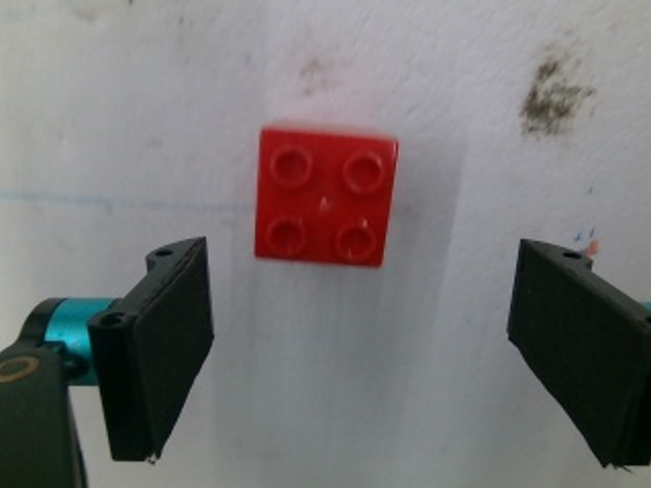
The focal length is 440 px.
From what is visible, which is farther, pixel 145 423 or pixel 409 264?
pixel 409 264

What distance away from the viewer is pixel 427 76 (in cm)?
13.3

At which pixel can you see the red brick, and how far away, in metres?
(325, 211), 0.108 metres

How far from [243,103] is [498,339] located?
0.120m

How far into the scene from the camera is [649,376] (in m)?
0.066

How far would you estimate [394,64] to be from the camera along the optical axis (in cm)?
13.2

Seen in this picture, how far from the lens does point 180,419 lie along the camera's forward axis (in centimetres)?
16.4

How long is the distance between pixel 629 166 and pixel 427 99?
0.071 metres

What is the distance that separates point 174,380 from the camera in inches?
3.10

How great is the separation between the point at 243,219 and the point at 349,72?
0.056 m

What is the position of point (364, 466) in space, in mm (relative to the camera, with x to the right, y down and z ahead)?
(15, 89, 175)

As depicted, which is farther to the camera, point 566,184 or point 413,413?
point 413,413

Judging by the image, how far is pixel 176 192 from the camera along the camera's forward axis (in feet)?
0.459

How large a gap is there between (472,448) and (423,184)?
109 millimetres

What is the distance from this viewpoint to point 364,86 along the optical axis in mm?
133

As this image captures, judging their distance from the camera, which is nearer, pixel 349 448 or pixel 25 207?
pixel 25 207

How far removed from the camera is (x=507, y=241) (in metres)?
0.150

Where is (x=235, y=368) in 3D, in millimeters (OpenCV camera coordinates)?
(-33, 45, 159)
